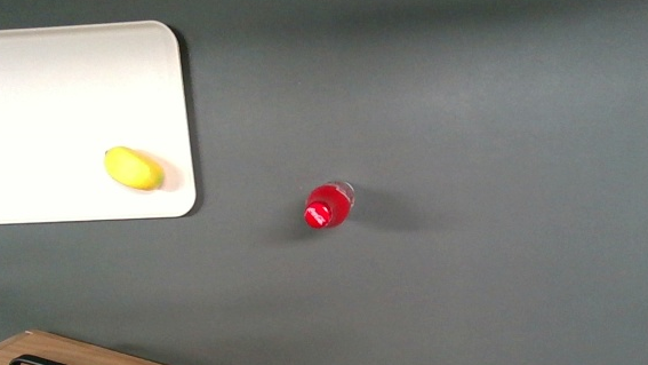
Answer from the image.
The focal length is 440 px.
Q1. Quick one: tapping the yellow fruit at pixel (129, 167) to move it nearer the bottle at pixel (330, 201). left or right side, as seen in the image?
A1. left

Q2. A cursor meant for the bottle at pixel (330, 201) was placed on the yellow fruit at pixel (129, 167) by mistake. Which direction, as seen in this photo, corrects it: right or left?
A2. right

